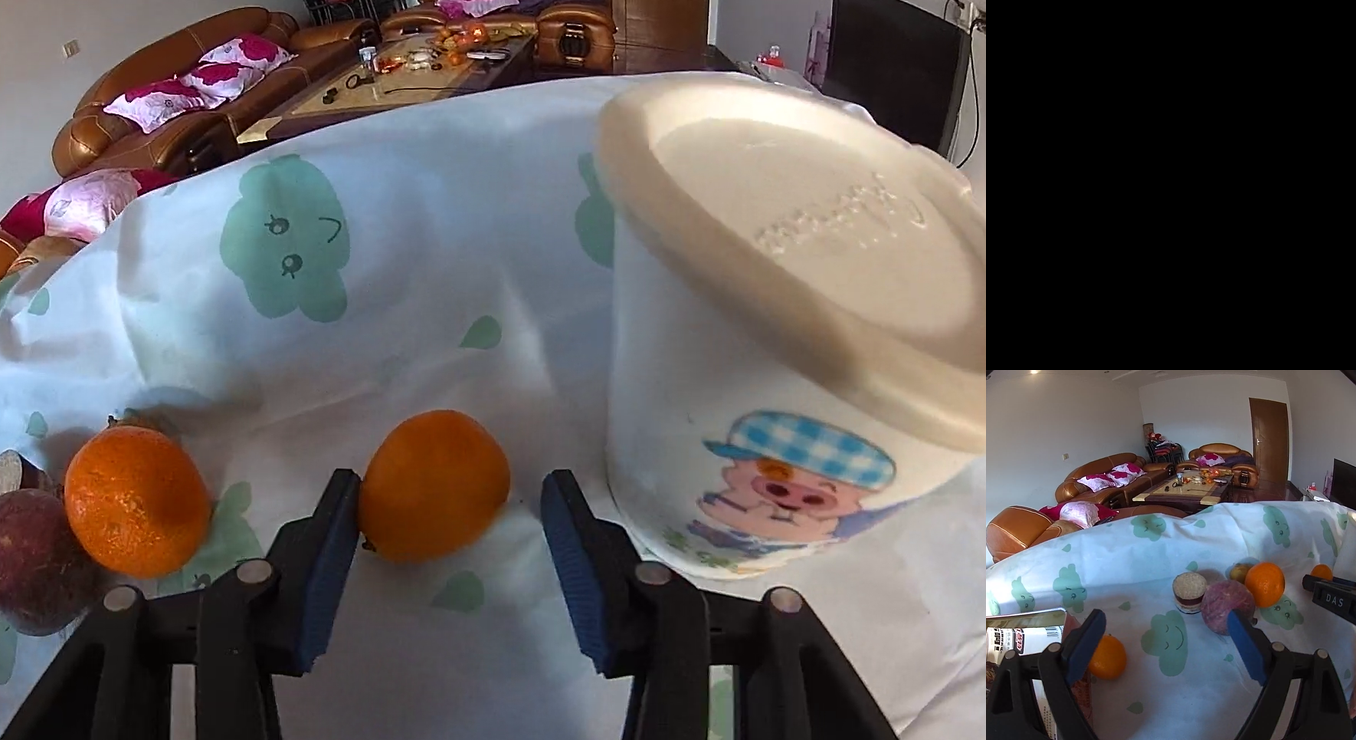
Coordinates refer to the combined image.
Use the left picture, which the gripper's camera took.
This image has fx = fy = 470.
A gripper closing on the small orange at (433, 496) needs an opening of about four centimetres.
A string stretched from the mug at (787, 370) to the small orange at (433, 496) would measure eight centimetres.
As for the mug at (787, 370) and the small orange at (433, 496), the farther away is the small orange.
